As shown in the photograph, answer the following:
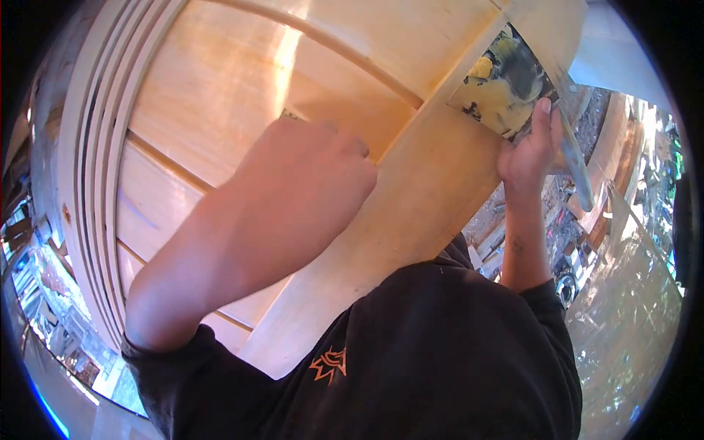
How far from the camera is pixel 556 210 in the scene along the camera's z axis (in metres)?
1.418

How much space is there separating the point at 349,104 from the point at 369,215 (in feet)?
0.398

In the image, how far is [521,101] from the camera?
147mm

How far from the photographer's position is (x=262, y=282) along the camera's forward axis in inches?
4.09

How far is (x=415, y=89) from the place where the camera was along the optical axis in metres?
0.197

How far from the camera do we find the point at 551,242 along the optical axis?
1.564 metres

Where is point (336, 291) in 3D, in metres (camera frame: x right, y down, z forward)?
(-0.013, 0.084, 0.299)

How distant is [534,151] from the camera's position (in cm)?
14.9

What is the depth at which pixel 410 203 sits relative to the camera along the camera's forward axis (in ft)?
0.797

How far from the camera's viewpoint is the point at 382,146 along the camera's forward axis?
22.6 centimetres

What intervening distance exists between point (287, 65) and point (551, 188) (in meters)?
2.222

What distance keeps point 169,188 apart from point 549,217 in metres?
2.436

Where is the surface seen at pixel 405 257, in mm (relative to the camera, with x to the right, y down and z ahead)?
(75, 36, 276)

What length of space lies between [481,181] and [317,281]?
244mm

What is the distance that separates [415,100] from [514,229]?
19.1cm

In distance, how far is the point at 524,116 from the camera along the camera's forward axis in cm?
15.6

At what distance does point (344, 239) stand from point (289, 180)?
164mm

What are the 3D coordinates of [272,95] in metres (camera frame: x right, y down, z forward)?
(-0.076, -0.137, 0.194)
